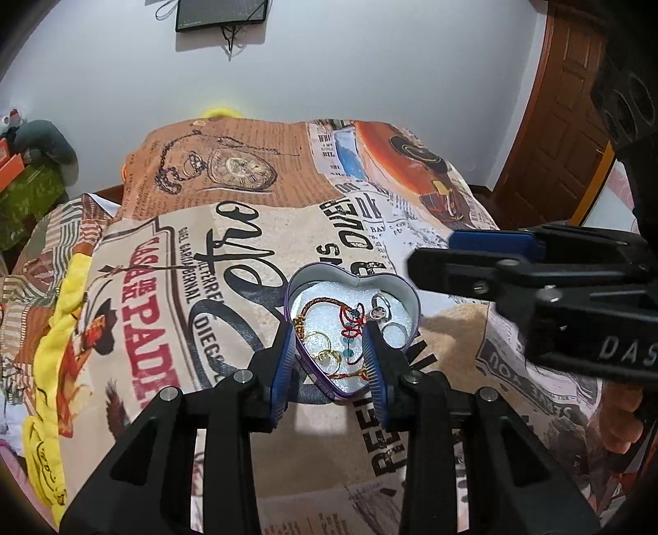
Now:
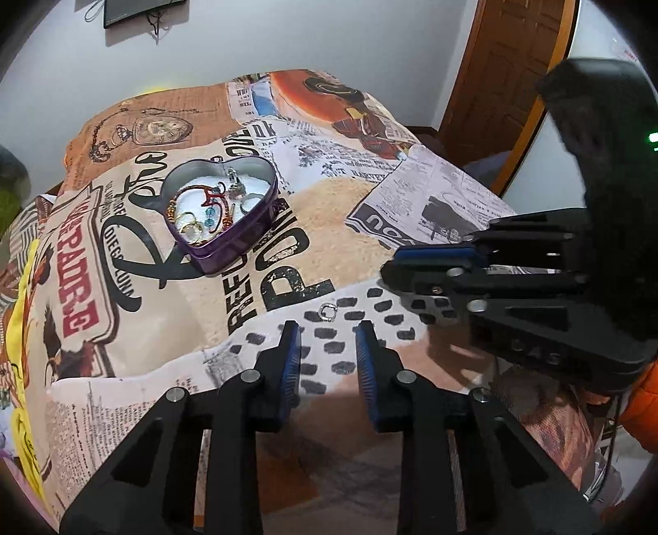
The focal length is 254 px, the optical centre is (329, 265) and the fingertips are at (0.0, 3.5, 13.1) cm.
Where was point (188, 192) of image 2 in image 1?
[319, 305]
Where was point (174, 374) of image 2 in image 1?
[315, 506]
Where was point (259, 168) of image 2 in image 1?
[399, 291]
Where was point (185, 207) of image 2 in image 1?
[317, 325]
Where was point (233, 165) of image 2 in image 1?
[370, 281]
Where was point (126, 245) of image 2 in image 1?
[226, 345]
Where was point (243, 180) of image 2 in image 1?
[382, 303]
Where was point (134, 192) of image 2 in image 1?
[230, 270]
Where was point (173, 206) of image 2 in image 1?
[303, 321]
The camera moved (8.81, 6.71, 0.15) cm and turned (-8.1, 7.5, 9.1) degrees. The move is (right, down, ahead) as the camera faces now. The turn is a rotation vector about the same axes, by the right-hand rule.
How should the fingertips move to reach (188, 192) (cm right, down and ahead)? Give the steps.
In image 1: (319, 305)
Lens distortion: too large to triangulate
Estimated depth: about 18.0 cm
Right of the camera: about -11.7 cm
Down from the camera: about -6.0 cm
From the fingertips = (right, down, depth) - fingertips = (-11.7, -6.0, 18.0) - (0.0, 3.5, 13.1) = (-11.7, -9.5, 4.9) cm
Between the fingers? no
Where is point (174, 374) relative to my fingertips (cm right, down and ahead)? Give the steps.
In image 1: (315, 506)
Lens distortion: too large to triangulate
Estimated depth: about 11.7 cm
Right of the camera: about -9.0 cm
Down from the camera: about 6.3 cm
From the fingertips = (right, down, depth) - fingertips = (-9.0, 6.3, 11.7) - (0.0, 3.5, 13.1) = (-9.0, 2.8, -1.4) cm
Between the fingers? no
